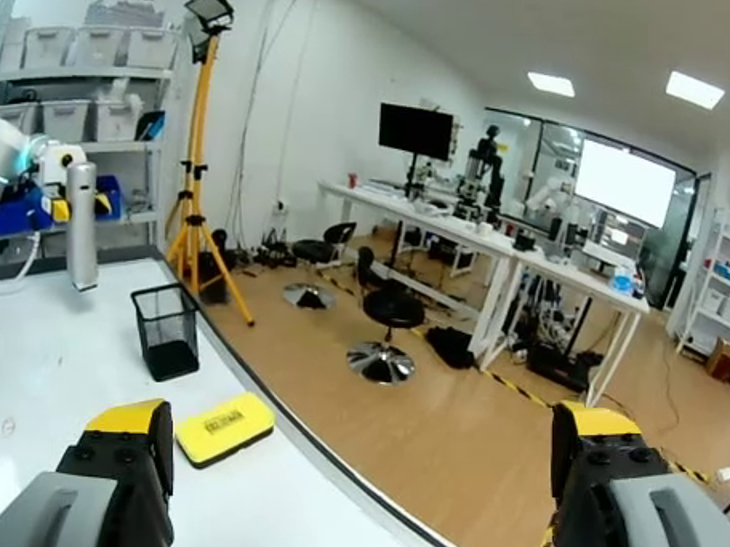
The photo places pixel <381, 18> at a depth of 2.94 metres.
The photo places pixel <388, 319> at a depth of 1.55 metres.
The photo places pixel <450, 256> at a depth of 3.69 metres.
